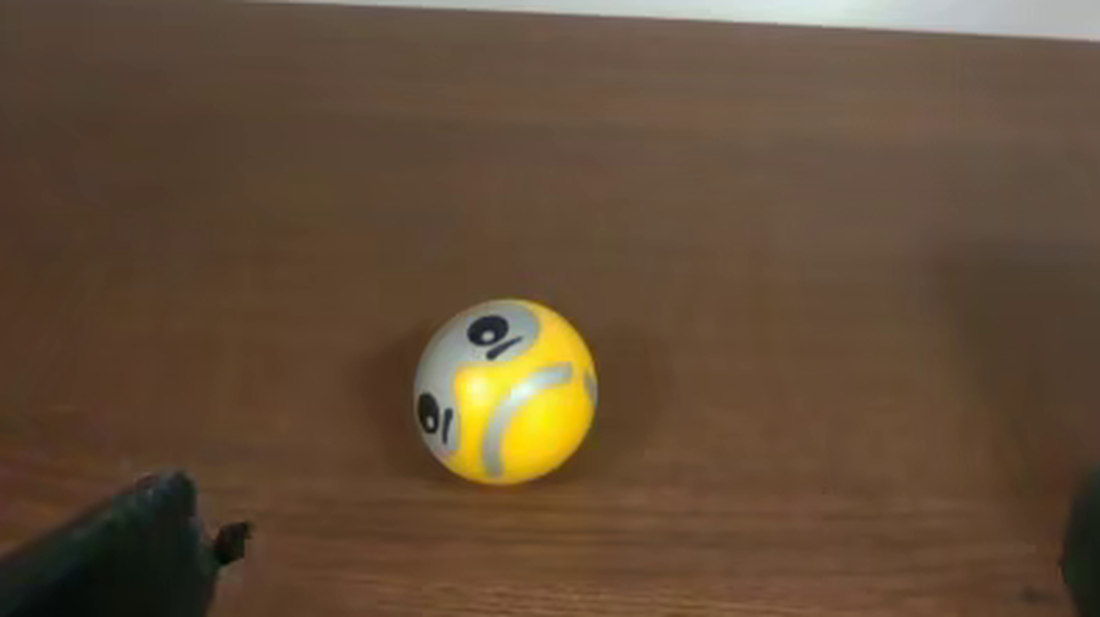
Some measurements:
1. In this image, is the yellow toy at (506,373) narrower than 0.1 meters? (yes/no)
Yes.
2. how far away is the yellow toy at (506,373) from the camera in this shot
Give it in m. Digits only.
0.268
